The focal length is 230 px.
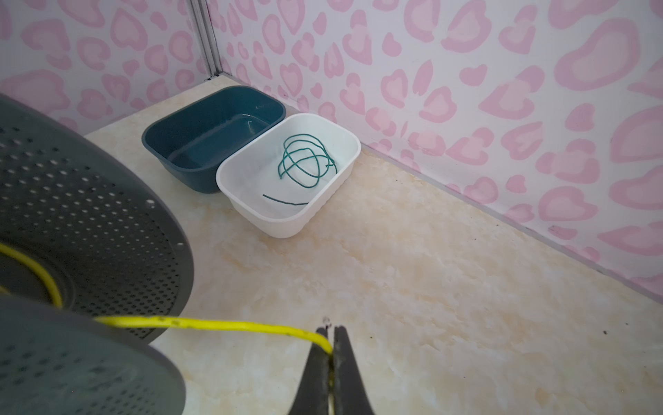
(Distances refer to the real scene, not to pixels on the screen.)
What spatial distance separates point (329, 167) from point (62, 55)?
0.57 meters

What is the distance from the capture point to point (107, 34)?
0.50 meters

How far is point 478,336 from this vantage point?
319 mm

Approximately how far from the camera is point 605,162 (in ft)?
1.11

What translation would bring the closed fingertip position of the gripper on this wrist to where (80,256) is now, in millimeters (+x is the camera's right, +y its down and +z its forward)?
(-115, -30, 14)

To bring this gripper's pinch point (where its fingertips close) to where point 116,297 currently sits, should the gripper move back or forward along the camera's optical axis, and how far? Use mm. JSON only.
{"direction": "forward", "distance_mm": 32}

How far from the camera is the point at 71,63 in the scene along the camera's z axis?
478 mm

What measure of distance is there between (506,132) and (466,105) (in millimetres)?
76

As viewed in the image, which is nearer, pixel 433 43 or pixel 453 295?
pixel 453 295

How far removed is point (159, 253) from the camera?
122 mm

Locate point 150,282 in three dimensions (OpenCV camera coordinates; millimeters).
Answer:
(-100, 38, 129)

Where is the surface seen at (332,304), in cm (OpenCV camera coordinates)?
(0.4, 12.6, 32.7)

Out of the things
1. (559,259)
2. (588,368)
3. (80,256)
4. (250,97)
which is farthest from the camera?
(250,97)

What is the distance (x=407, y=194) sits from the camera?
0.46 meters

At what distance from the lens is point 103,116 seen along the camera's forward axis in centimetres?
56.0

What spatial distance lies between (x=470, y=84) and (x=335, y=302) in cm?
38.8

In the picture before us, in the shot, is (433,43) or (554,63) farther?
(433,43)

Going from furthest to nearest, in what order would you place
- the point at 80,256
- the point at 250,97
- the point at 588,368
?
the point at 250,97 > the point at 588,368 > the point at 80,256

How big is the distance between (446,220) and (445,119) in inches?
6.90

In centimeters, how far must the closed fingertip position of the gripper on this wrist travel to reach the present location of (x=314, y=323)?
23.6

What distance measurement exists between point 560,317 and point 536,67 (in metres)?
0.34

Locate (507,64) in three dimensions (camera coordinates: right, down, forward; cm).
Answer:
(26.2, -19.8, 34.0)

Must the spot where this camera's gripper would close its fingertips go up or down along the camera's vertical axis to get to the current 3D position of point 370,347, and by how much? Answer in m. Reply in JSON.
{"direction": "down", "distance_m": 0.117}

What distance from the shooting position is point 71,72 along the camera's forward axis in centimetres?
48.5

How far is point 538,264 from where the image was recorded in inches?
15.46

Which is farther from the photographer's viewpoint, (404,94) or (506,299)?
(404,94)

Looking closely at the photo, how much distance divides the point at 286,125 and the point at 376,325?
0.37m
